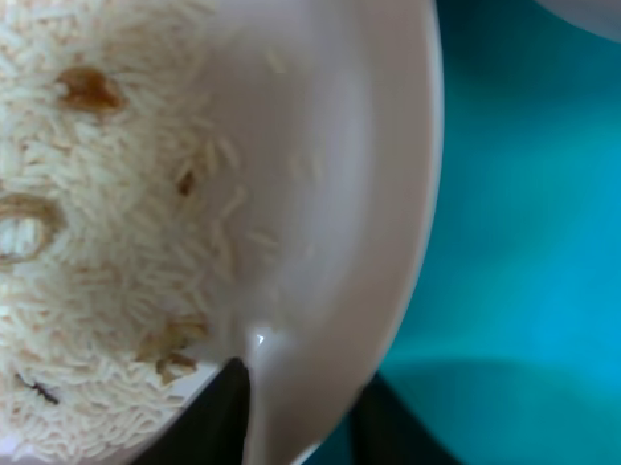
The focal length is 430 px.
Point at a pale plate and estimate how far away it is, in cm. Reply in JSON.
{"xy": [344, 114], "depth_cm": 8.2}
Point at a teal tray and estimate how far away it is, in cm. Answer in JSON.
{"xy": [554, 364], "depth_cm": 10.8}
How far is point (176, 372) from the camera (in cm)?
9.9
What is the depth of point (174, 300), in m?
0.092
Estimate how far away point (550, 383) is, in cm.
10.9
